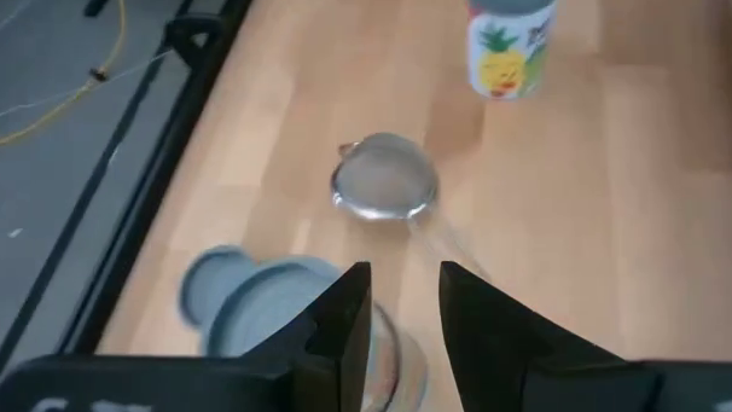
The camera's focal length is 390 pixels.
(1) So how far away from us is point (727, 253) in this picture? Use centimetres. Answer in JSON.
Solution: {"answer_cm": 24}
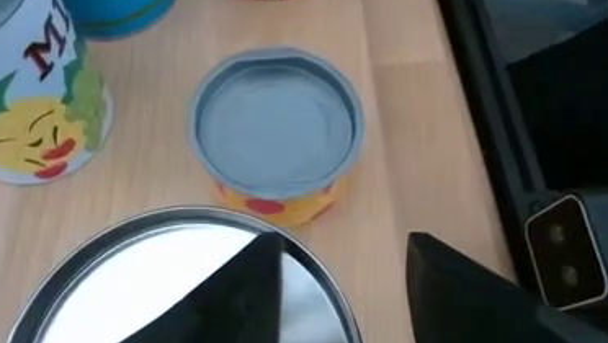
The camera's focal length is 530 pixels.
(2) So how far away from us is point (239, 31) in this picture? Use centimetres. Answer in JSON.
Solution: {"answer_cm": 25}
